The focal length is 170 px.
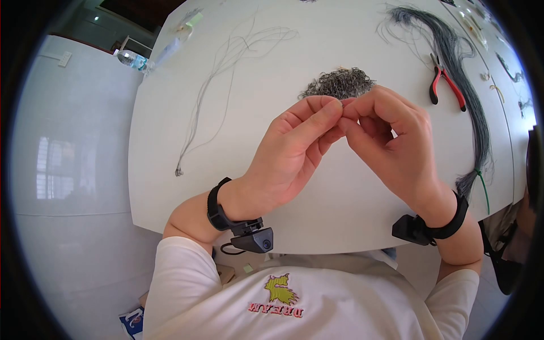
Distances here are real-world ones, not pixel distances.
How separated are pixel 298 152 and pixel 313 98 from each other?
2.48 inches

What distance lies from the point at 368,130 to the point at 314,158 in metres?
0.075

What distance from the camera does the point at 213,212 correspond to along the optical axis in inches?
8.15

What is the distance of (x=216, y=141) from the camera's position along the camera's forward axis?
1.073ft

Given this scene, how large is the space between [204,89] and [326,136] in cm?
30.5

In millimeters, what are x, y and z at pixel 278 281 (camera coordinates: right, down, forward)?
(3, 155, 206)

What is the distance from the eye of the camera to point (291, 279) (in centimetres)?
21.2

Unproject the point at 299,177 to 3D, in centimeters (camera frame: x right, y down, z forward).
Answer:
(2.5, 0.9, 18.9)

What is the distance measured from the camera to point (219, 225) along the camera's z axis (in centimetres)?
20.2

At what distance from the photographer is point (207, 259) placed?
0.756 feet

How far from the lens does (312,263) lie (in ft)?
0.969

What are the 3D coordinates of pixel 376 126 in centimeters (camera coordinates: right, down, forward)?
(9.4, -4.0, 13.9)

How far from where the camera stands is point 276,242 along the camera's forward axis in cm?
26.7

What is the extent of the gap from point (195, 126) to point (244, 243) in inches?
10.74

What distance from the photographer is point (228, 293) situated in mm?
171

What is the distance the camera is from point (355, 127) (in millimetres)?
134
